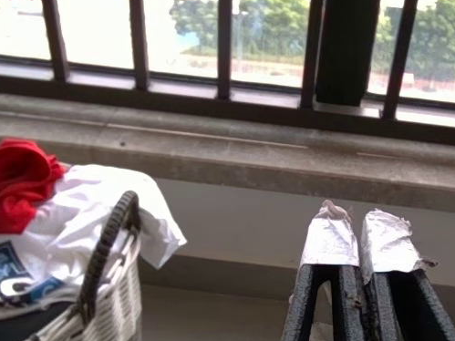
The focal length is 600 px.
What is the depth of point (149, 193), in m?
0.681
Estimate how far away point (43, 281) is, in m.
0.574
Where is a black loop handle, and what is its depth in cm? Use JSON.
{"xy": [115, 220], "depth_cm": 55.0}
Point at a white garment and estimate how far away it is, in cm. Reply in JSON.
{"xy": [30, 263], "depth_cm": 61.7}
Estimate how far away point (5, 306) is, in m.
0.566
